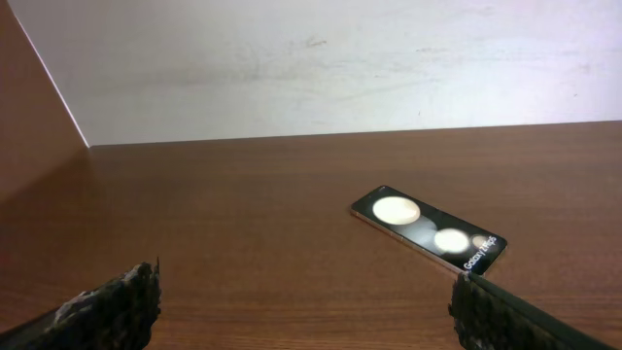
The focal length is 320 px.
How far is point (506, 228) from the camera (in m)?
0.358
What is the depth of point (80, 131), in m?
0.700
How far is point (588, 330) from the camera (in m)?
0.250
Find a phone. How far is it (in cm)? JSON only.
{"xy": [454, 242], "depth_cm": 34.0}
